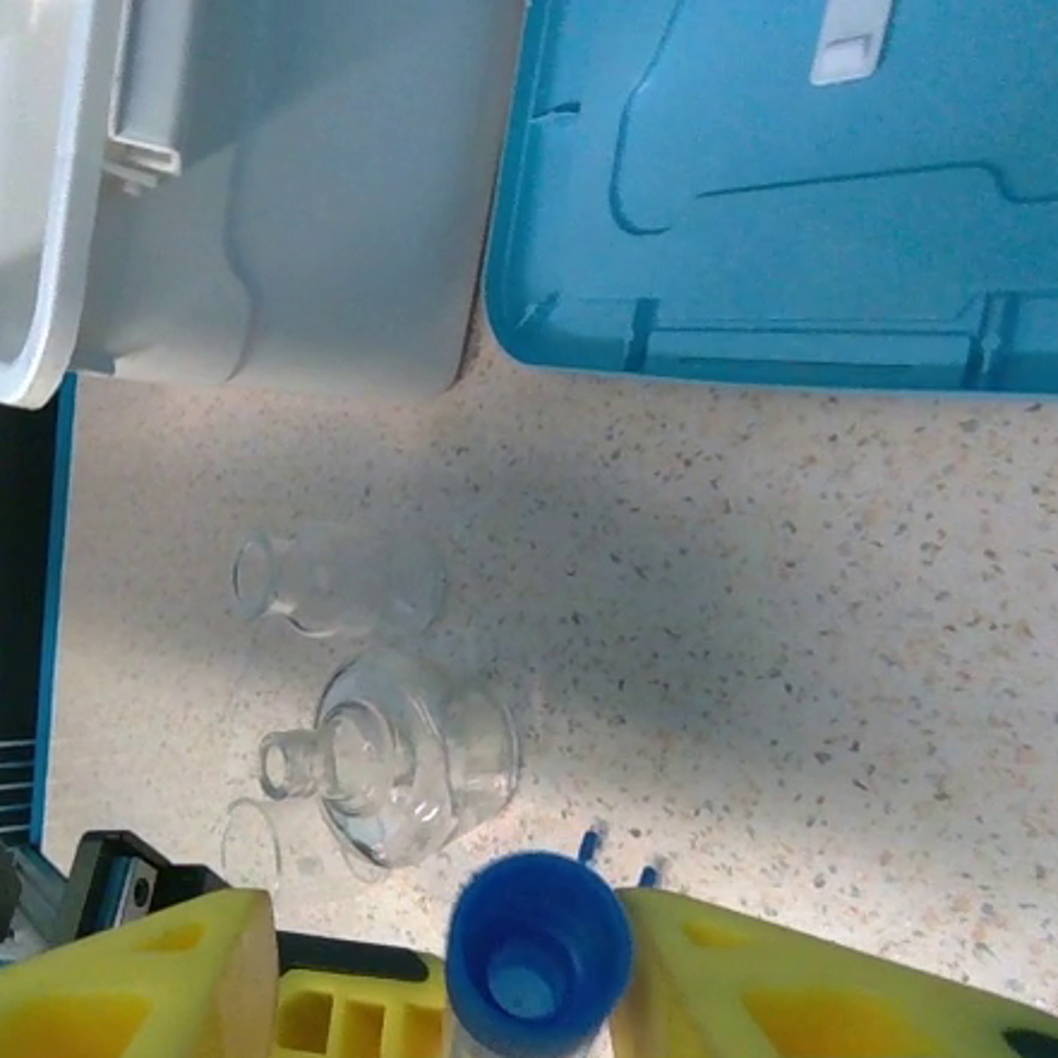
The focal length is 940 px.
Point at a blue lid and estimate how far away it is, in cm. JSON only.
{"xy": [543, 953], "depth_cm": 7.8}
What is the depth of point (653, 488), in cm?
30.6
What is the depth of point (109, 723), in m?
0.649
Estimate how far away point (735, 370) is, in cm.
27.7
